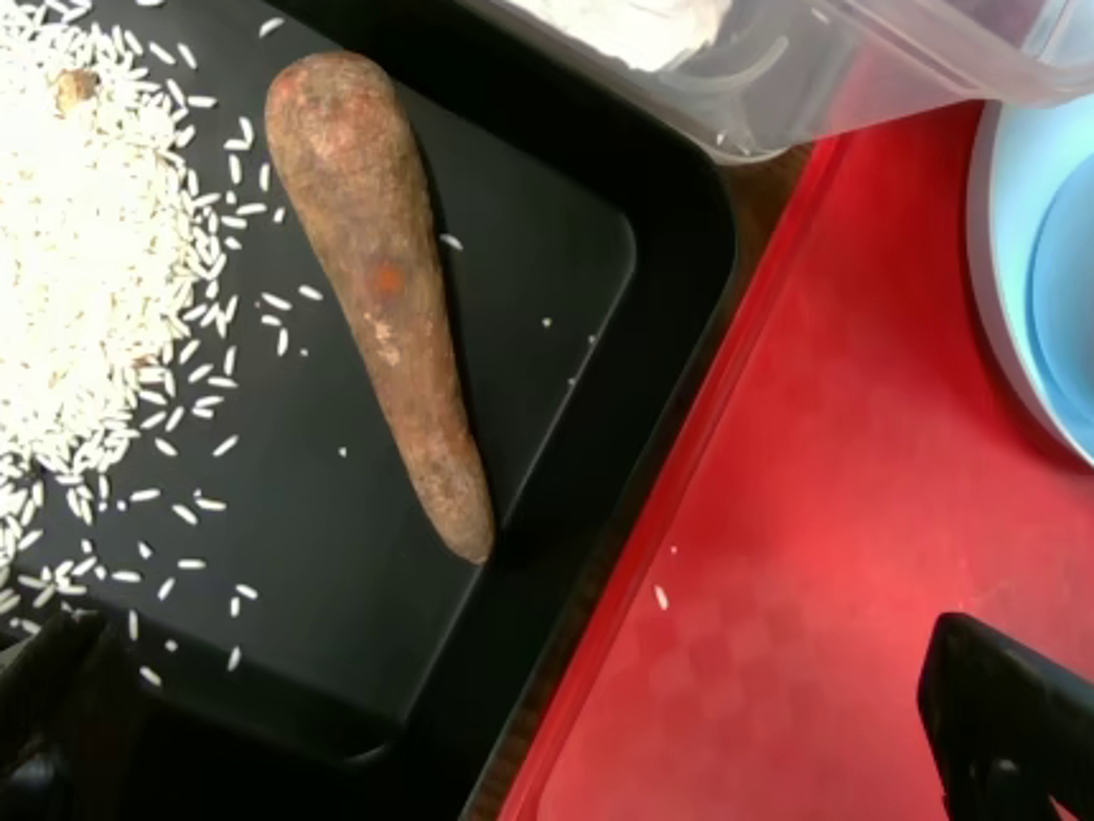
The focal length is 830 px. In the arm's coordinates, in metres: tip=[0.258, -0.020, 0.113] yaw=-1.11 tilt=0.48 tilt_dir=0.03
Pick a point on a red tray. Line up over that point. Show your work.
Red tray: at (868, 504)
Where the gripper would land: (430, 492)
Offset right in the picture ≈ 0.131 m
Offset up in the picture ≈ -0.011 m
Picture right, in the arm's axes = (cos(yaw), sin(yaw)) = (cos(-1.11), sin(-1.11)) = (0.445, -0.896)
Picture up, in the arm's axes = (-sin(yaw), cos(yaw)) = (0.896, 0.445)
Move = offset right × picture right + offset up × picture up = 0.131 × (0.445, -0.896) + (-0.011) × (0.896, 0.445) = (0.048, -0.122) m
Target = tip + move = (0.258, -0.020) + (0.048, -0.122) = (0.306, -0.142) m
Distance to move = √(0.048² + (-0.122)²) = 0.131 m
Lined up before moving (within 0.02 m)? 0.131 ≥ 0.02, so no
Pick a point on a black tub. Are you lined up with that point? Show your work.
Black tub: at (393, 641)
Where the gripper would land: (430, 492)
Offset right in the picture ≈ -0.008 m
Offset up in the picture ≈ -0.042 m
Picture right, in the arm's axes = (cos(yaw), sin(yaw)) = (cos(-1.11), sin(-1.11)) = (0.445, -0.896)
Picture up, in the arm's axes = (-sin(yaw), cos(yaw)) = (0.896, 0.445)
Move = offset right × picture right + offset up × picture up = -0.008 × (0.445, -0.896) + (-0.042) × (0.896, 0.445) = (-0.041, -0.012) m
Target = tip + move = (0.258, -0.020) + (-0.041, -0.012) = (0.217, -0.032) m
Distance to move = √((-0.041)² + (-0.012)²) = 0.043 m
Lined up (within 0.02 m)? 0.043 ≥ 0.02, so no
